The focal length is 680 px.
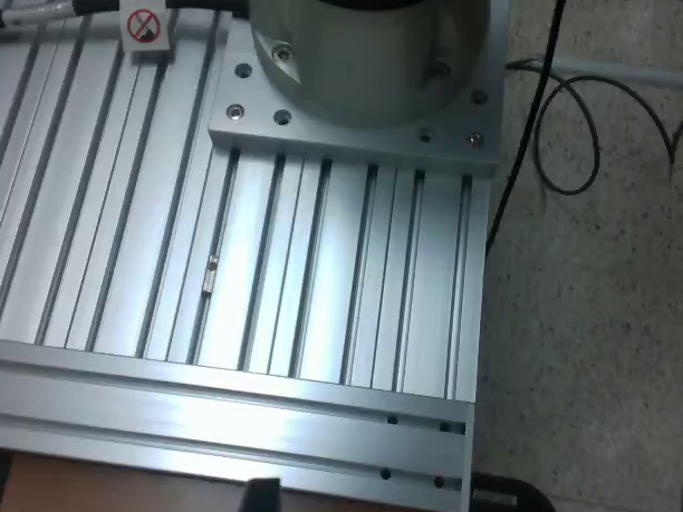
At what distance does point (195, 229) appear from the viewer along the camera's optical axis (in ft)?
1.383

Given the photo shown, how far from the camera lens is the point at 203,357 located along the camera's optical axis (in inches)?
15.54

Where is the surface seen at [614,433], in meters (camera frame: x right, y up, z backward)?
(0.449, -0.292, -1.136)

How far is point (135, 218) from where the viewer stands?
42.6 cm

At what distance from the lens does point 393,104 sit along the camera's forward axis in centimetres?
40.5

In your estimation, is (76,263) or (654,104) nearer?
(76,263)

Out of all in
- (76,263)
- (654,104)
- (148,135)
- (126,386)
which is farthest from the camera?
(654,104)

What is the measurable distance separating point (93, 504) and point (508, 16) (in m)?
0.408

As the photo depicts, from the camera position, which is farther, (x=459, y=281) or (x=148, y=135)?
(x=148, y=135)

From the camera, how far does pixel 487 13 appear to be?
414 mm

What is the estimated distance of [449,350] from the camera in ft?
1.313

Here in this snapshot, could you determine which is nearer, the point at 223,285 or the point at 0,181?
the point at 223,285

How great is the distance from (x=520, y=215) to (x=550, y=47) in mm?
818

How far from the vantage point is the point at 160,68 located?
0.462 m

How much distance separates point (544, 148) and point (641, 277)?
29.2 centimetres

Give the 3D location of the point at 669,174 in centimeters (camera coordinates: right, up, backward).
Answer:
(60.9, 15.2, -128.8)

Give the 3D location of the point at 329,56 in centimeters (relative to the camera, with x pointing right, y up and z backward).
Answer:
(-0.6, 10.9, -37.5)

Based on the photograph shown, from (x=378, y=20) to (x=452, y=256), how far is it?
14.6 centimetres

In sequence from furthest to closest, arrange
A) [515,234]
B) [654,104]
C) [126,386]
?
[654,104] → [515,234] → [126,386]

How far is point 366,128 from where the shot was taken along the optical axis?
16.58 inches

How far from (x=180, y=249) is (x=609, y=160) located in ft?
3.543

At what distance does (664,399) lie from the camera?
1.156 meters

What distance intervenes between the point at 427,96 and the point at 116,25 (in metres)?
0.225
